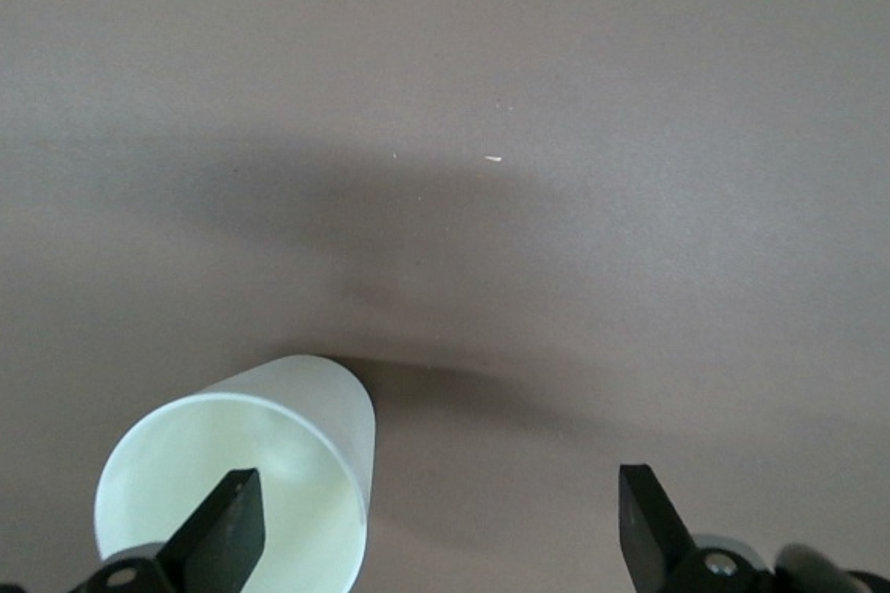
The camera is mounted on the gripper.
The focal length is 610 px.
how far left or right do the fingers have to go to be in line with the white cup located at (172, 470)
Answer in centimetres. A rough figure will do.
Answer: Left: 9 cm
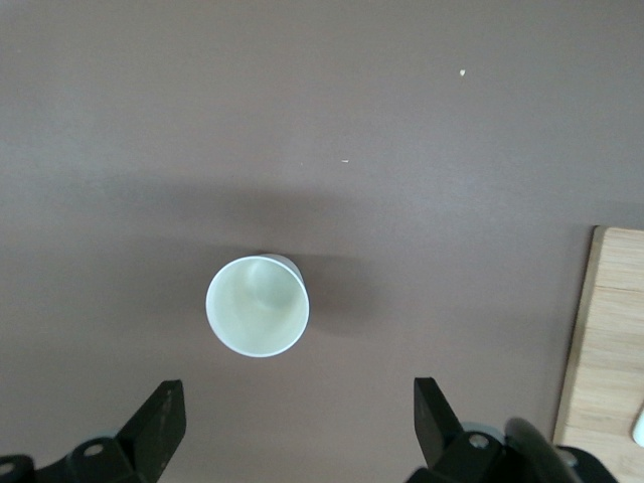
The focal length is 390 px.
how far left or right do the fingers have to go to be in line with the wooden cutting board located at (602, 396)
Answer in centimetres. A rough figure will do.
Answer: Right: 26 cm
